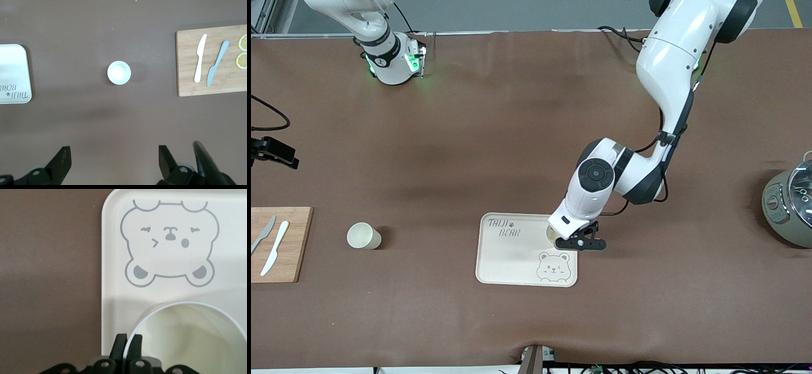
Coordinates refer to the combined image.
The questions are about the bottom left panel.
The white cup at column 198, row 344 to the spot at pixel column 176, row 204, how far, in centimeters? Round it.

14 cm.

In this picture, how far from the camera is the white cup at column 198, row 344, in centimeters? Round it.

20 cm.

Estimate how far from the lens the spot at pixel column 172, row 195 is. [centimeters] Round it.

23 cm.

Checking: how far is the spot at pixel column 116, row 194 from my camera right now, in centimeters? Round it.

22 cm.

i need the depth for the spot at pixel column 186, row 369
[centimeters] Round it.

11 cm.

